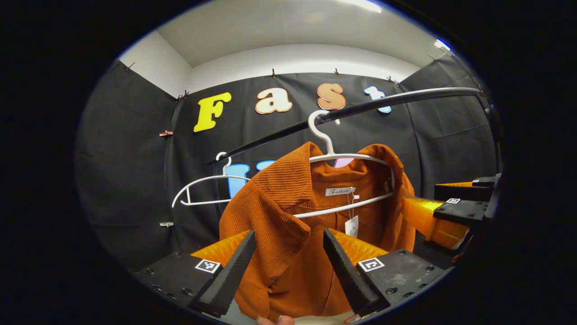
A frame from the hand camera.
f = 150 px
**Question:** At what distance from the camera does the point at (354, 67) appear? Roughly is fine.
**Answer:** 94 centimetres.

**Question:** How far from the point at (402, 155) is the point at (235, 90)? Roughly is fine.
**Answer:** 129 centimetres.

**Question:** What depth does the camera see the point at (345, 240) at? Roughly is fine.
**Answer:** 11 centimetres.

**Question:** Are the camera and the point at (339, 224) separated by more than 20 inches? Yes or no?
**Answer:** No.

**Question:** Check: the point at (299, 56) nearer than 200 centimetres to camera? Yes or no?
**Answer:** Yes.

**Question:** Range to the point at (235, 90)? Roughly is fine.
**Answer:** 88 centimetres.

